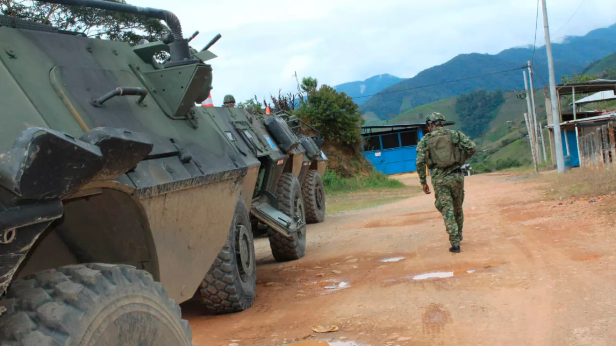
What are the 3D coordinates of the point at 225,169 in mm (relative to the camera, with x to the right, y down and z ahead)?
(-576, -24, 4441)

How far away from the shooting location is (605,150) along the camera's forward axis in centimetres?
1434

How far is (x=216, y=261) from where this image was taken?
518 centimetres

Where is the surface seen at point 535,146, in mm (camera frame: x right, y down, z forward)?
(10678, -1259, 29938)

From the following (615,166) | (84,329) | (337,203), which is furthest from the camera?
(337,203)

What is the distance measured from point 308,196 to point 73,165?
1100 cm

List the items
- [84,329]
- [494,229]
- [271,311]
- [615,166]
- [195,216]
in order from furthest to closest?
[615,166], [494,229], [271,311], [195,216], [84,329]

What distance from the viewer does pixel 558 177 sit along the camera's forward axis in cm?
1677

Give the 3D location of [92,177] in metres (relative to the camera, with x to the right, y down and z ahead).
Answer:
(-0.73, 0.01, 2.17)

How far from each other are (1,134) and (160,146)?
1.38 meters

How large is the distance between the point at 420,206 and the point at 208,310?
9.45 meters

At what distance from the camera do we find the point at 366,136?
119 ft

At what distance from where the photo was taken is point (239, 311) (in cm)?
553

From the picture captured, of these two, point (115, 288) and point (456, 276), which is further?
point (456, 276)

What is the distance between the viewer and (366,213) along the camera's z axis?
1460 cm

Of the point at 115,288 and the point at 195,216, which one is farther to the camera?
the point at 195,216

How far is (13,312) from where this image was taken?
6.51 ft

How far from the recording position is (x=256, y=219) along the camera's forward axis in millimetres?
8805

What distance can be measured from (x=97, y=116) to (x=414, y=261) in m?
4.49

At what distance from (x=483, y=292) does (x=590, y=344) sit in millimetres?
1572

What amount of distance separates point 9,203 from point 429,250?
6296 millimetres

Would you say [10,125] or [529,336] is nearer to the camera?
[10,125]

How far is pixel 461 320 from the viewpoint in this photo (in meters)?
4.42
